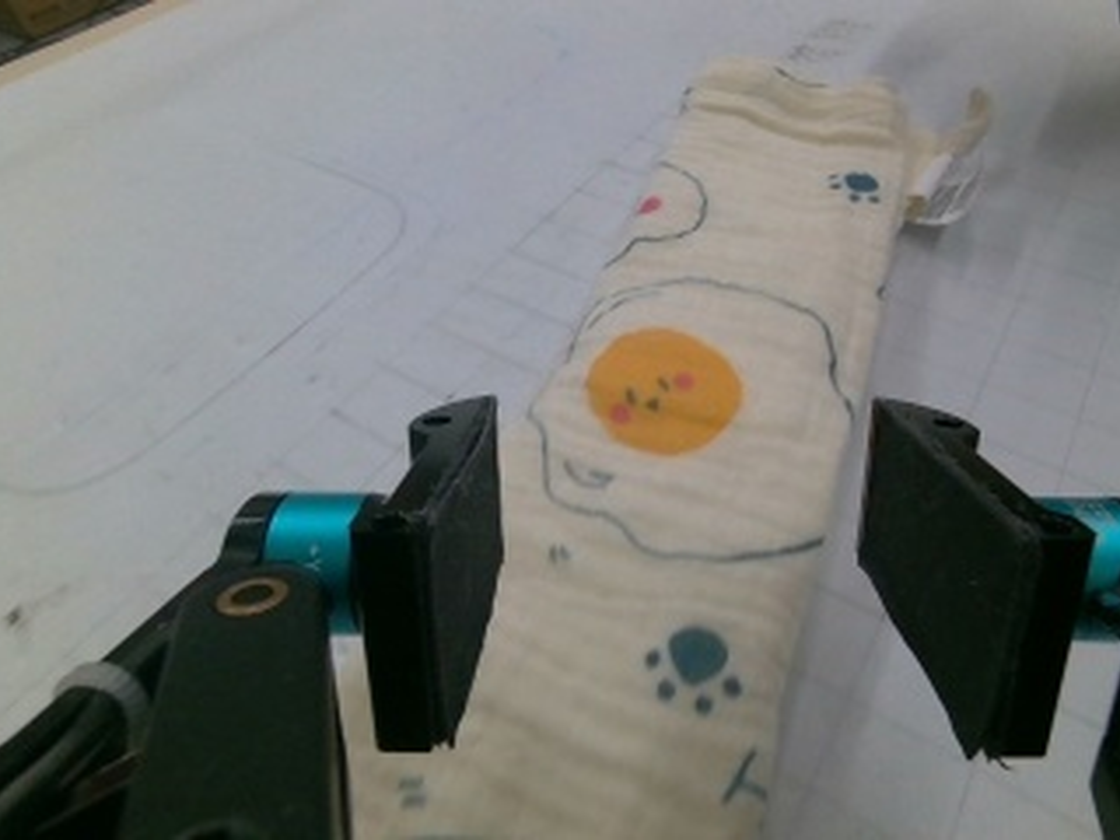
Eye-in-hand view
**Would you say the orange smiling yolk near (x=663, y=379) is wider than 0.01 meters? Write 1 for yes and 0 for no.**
1

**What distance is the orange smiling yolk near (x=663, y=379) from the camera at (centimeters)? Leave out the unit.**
17.1

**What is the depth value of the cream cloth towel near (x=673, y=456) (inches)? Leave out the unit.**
6.3

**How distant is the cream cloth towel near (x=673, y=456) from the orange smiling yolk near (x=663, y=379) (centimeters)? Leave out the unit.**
2.1

